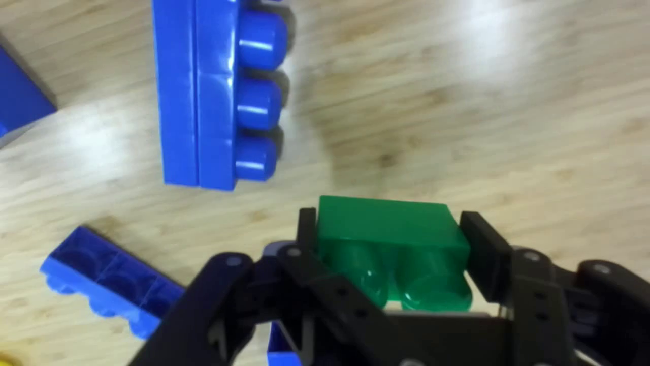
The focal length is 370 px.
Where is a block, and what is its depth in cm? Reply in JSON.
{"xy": [89, 268], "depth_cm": 24.3}
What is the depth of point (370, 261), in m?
0.146
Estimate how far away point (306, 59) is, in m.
0.201
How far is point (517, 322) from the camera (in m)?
0.086
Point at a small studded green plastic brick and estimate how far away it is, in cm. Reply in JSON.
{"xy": [391, 242], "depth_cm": 15.3}
